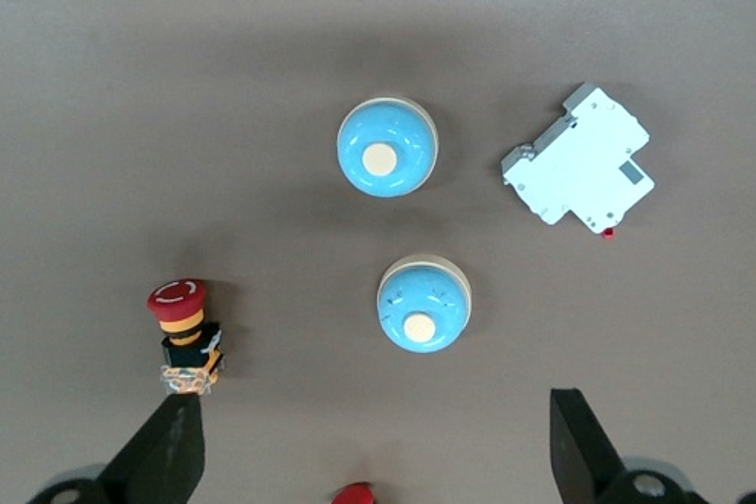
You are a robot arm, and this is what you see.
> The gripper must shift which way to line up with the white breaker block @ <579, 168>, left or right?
right
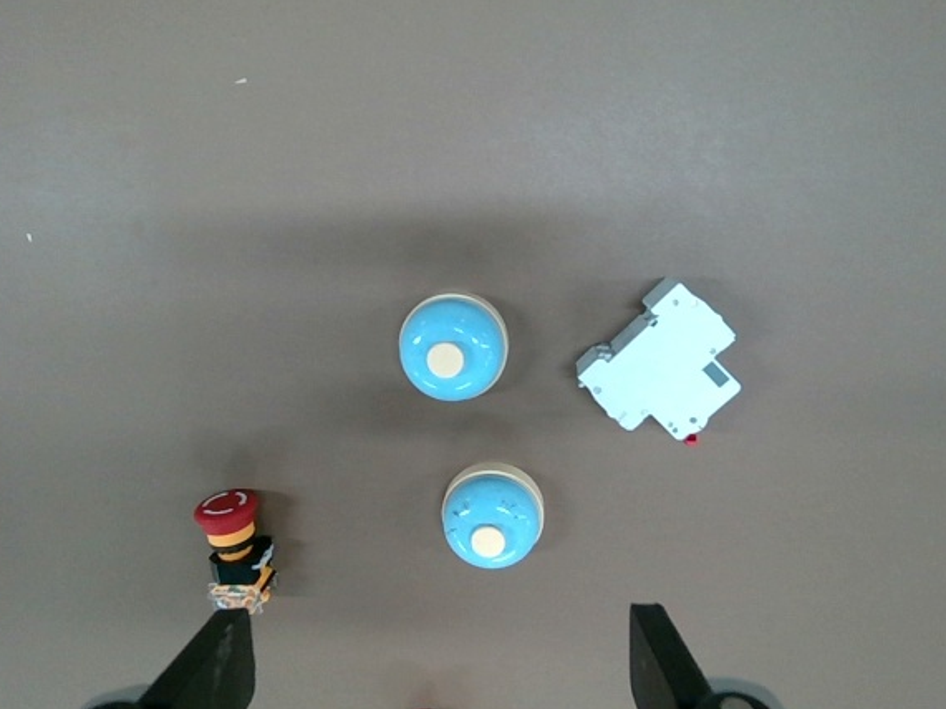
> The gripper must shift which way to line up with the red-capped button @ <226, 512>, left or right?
left
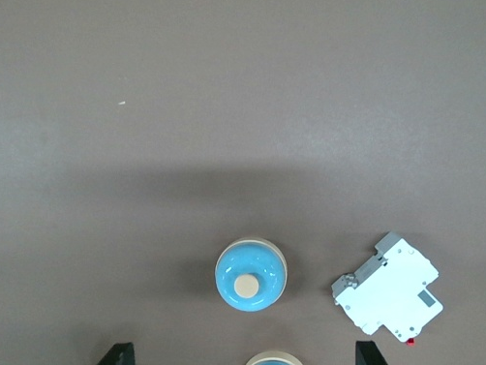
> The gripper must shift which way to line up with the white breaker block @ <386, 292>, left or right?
right
